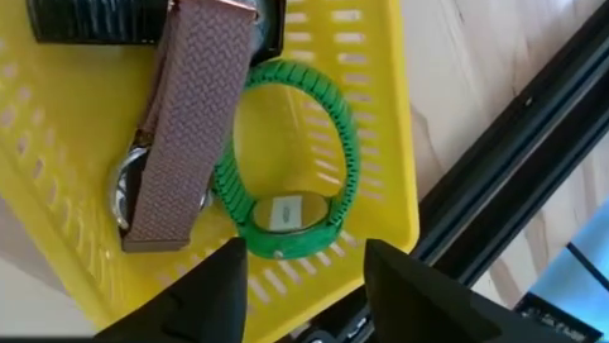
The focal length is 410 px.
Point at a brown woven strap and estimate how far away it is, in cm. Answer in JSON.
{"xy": [185, 106], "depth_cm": 11.9}
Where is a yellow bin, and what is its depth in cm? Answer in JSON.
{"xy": [394, 106], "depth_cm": 13.3}
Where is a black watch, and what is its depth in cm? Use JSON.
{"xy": [104, 6], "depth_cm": 10.3}
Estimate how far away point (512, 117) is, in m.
0.251
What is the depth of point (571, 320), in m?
1.703
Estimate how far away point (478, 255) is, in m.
0.266
